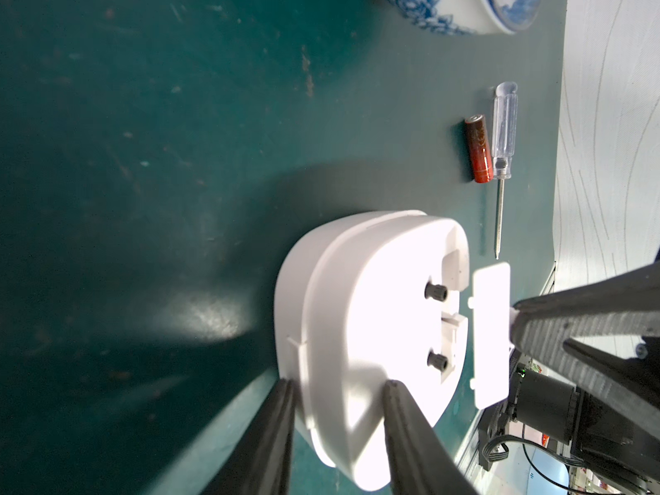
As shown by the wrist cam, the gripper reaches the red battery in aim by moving up.
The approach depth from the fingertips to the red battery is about 14.5 centimetres.
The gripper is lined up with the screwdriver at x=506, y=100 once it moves 14.0 centimetres to the right and 8.0 centimetres up.
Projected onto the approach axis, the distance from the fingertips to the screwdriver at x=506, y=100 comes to 19.8 centimetres.
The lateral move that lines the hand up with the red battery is 9.5 centimetres to the right.
